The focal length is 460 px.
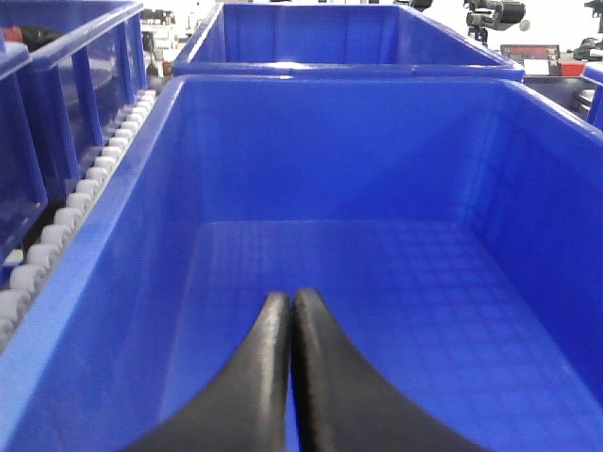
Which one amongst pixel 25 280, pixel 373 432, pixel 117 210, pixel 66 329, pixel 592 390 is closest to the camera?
pixel 373 432

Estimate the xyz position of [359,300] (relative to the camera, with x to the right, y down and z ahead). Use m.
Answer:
(0.062, 0.084, 0.413)

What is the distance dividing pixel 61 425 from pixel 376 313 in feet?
0.916

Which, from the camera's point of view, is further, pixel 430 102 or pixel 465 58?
pixel 465 58

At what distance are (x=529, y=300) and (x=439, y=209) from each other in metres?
0.146

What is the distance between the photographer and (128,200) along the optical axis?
0.819 ft

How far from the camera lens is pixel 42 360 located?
158mm

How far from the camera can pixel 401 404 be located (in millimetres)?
71

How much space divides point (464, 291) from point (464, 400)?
0.121 m

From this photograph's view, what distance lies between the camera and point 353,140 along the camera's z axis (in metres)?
0.475

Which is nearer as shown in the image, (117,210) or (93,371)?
(93,371)

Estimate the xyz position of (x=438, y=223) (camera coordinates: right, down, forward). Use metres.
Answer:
(0.169, 0.020, 0.526)

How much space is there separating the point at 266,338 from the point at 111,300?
0.509ft

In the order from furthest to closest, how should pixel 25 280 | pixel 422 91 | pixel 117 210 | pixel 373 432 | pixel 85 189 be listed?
pixel 85 189
pixel 422 91
pixel 25 280
pixel 117 210
pixel 373 432

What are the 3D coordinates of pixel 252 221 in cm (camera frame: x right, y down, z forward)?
(-4.1, 1.8, 51.3)

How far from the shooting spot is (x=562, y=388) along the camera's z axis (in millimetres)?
337

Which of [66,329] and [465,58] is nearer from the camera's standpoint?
[66,329]

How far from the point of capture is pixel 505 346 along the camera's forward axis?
14.64 inches

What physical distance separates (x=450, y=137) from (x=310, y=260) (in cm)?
19.1

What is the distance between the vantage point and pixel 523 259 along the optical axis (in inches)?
16.38

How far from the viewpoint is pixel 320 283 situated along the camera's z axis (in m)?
0.431

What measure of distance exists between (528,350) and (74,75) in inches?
21.05

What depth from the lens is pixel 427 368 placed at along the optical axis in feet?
1.154
